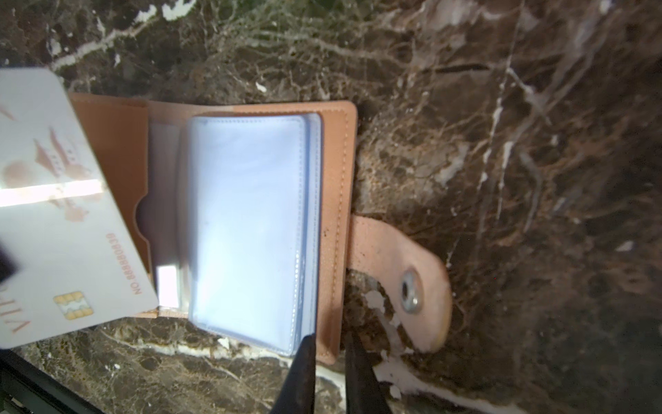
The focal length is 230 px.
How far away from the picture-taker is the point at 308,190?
94mm

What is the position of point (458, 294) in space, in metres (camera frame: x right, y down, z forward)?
(0.050, 0.029, 0.089)

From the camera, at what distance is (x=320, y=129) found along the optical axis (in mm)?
91

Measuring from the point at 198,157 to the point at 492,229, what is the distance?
12.5 cm

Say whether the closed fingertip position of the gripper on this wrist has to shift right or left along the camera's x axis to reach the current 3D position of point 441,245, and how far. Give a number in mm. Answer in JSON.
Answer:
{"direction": "right", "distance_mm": 45}

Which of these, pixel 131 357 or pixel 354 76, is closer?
pixel 354 76

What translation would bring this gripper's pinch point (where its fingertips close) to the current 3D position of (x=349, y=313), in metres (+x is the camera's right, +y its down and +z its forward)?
(0.010, -0.009, 0.010)

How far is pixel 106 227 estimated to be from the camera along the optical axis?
0.084 metres

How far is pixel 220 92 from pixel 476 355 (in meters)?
0.154

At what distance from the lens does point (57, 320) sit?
9.2cm

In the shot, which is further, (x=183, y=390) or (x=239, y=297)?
(x=183, y=390)

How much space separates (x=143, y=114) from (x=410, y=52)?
0.118 m

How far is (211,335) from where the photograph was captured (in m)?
0.129

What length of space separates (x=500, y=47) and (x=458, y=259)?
0.070m

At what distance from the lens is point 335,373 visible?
0.109 m

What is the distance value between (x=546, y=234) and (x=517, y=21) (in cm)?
6.7

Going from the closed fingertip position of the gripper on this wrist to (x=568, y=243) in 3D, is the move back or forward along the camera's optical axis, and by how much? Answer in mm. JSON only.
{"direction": "back", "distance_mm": 17}

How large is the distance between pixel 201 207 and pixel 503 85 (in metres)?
0.129

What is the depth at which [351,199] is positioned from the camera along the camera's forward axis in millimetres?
94

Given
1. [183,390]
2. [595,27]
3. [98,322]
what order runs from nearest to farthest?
[595,27], [98,322], [183,390]

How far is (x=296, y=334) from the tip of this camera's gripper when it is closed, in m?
0.015

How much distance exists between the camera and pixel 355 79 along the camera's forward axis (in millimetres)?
92

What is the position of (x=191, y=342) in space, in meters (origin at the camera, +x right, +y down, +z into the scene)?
(-0.080, 0.069, 0.134)

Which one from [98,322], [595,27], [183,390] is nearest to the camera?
[595,27]

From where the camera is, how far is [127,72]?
12.8 cm

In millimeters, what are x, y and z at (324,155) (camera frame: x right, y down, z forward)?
(-2, -22, 92)
